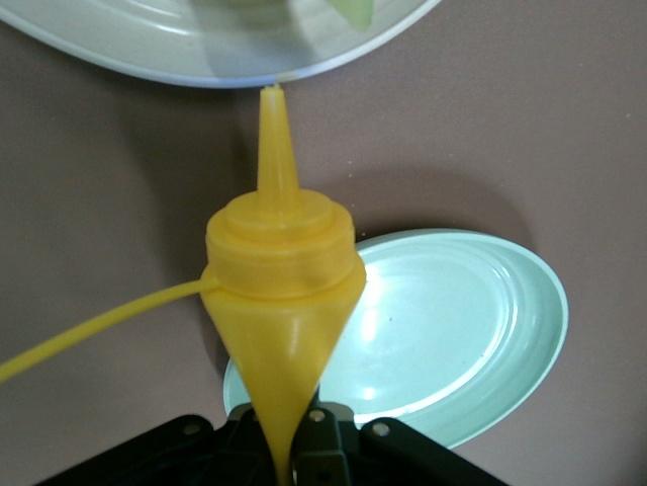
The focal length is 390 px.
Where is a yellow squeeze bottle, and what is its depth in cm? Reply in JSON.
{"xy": [286, 265], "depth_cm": 9.7}
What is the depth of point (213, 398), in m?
0.245
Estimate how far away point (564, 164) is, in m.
0.197
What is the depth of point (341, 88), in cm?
15.6
